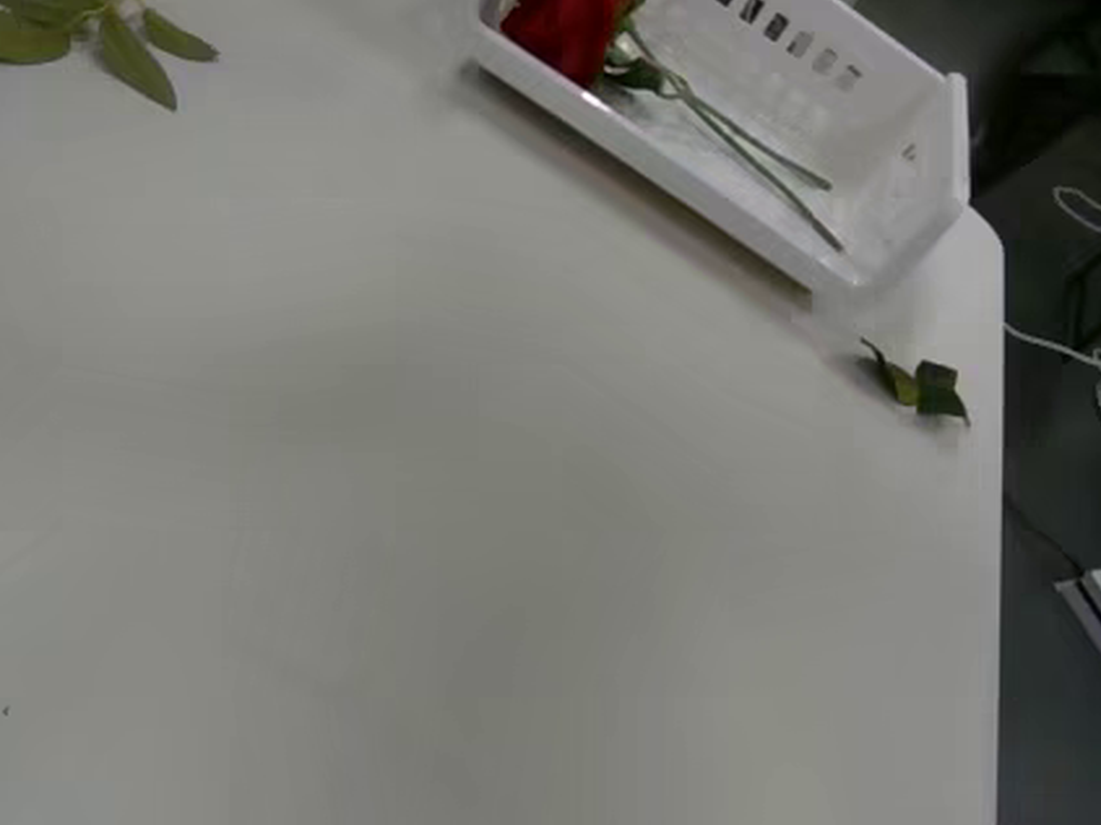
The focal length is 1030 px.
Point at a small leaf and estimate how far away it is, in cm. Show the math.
Pixel: (118, 48)
Opposite edges: (100, 29), (176, 104)
Span in the image = sqrt((176 - 100)**2 + (104 - 29)**2) = 107 px
Physical span ~ 6.0 cm
Distance = focal length * physical span / span in the image = 1030 * 6.0 / 107 = 57.8 cm
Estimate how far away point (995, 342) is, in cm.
86.2
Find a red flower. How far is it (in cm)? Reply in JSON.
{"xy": [571, 14], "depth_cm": 69.2}
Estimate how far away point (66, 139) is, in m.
0.493
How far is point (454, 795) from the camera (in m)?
0.388
